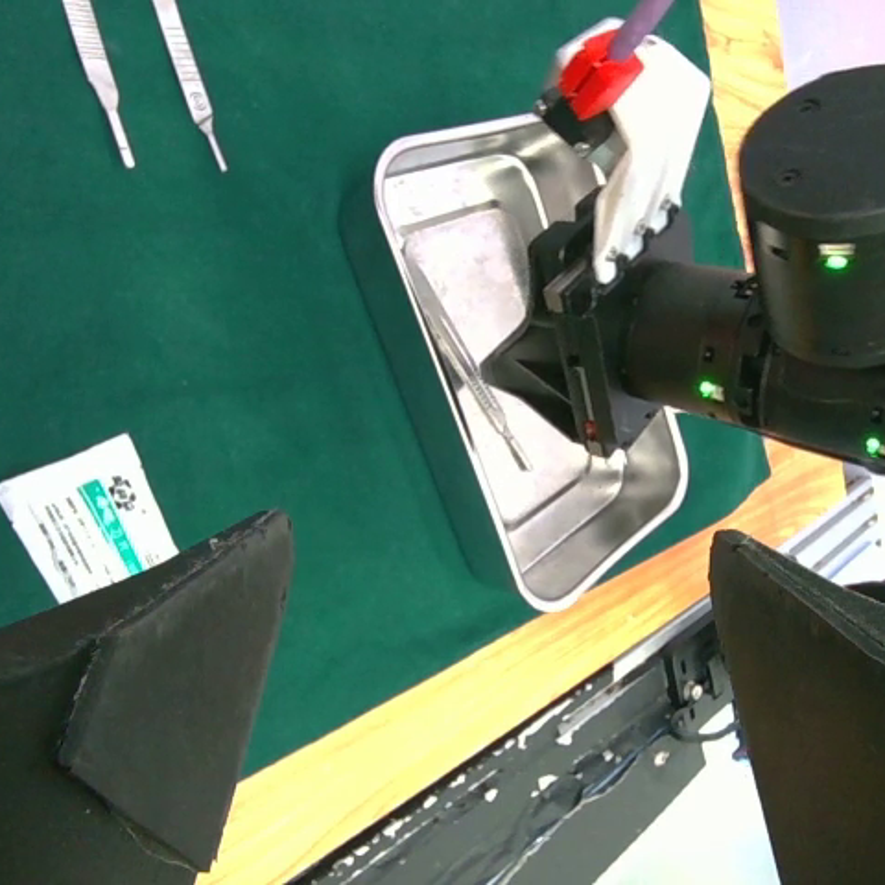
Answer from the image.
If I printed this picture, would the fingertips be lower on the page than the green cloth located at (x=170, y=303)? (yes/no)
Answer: yes
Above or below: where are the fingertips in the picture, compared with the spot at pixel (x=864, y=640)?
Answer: above
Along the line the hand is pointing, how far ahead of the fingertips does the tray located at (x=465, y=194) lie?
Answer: 0.278m
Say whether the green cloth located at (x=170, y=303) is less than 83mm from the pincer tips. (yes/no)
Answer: no
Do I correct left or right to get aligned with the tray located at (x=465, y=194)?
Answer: left
